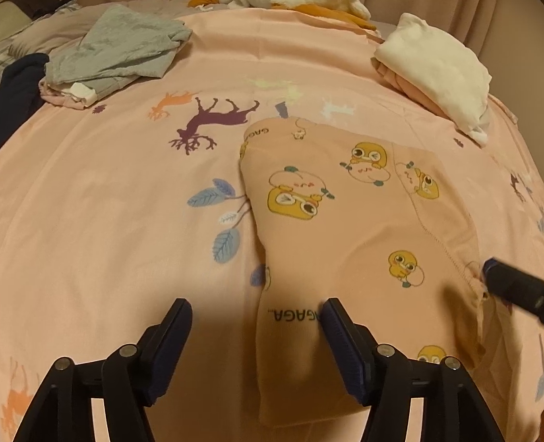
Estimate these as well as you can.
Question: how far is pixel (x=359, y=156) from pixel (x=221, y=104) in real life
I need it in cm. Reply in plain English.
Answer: The real-world distance between pixel (x=221, y=104) and pixel (x=359, y=156) is approximately 18 centimeters.

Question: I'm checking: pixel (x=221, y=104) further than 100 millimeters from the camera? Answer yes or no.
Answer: yes

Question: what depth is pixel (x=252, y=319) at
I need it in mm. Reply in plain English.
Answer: The depth of pixel (x=252, y=319) is 136 millimeters.

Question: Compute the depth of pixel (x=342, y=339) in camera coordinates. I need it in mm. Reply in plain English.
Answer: Pixel (x=342, y=339) sits 84 millimeters from the camera.

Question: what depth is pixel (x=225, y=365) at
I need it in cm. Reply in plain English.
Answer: The z-distance from the camera to pixel (x=225, y=365) is 12 centimeters.

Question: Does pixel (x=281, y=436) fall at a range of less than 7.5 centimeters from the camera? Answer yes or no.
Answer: no

